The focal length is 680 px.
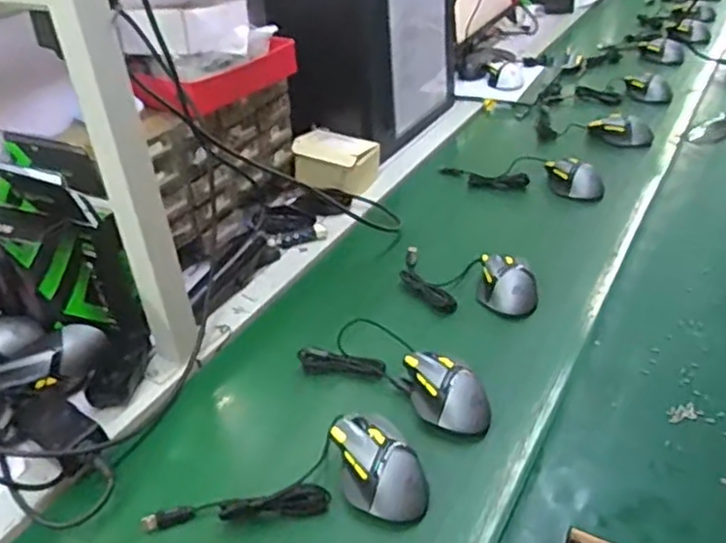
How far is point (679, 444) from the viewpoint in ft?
2.262

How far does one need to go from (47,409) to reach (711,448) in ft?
2.323

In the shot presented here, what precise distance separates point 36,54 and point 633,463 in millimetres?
870

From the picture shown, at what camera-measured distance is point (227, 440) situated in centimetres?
76.1

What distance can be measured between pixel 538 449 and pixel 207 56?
2.251ft

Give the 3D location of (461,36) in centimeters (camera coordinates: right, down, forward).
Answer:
(25.3, -60.4, 174.1)

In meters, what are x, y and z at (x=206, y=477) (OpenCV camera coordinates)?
(-0.166, 0.218, 0.718)

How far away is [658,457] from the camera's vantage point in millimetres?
679

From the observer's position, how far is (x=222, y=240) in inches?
40.27

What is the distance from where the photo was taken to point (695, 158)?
1.367m

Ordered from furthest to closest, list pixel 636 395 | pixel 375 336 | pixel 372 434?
pixel 375 336 > pixel 636 395 > pixel 372 434

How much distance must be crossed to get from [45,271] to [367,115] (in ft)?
2.239

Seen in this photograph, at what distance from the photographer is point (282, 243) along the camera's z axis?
41.99 inches

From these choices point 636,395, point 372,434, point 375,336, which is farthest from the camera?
point 375,336

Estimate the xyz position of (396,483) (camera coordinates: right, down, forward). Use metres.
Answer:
(0.031, 0.198, 0.633)

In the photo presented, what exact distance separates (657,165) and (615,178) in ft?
0.409

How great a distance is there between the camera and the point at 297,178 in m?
1.200

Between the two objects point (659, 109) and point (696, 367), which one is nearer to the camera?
point (696, 367)

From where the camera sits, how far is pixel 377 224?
1.127 m

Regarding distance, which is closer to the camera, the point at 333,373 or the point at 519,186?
the point at 333,373

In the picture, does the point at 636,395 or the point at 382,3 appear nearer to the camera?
the point at 636,395

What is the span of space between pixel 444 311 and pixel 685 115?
1.003 meters

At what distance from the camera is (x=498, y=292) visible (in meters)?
0.906
